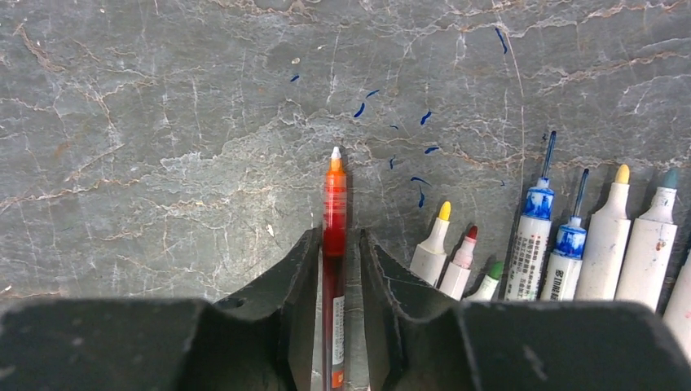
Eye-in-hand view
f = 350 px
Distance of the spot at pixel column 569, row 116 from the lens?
~14 centimeters.
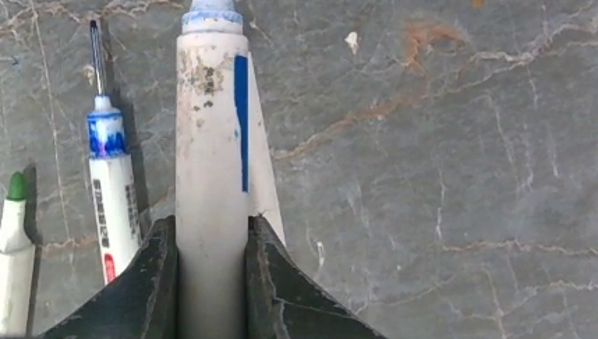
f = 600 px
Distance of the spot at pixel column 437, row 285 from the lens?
~19 centimeters.
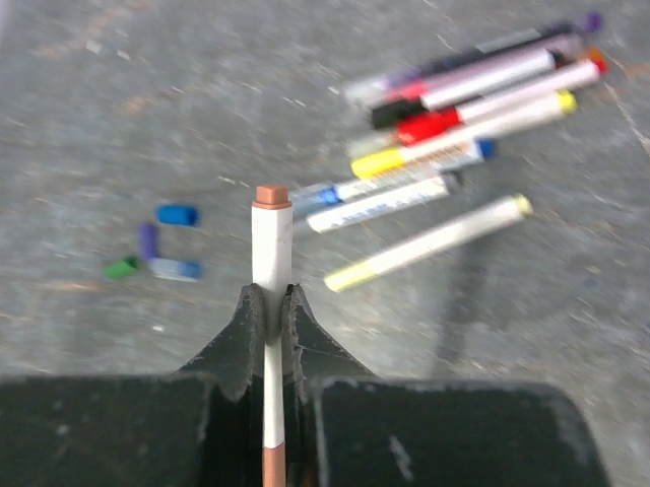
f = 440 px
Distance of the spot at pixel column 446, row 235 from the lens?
~26 centimeters.
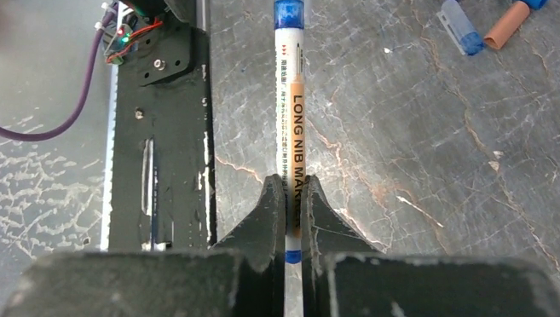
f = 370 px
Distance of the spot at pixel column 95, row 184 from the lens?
~38 centimeters.
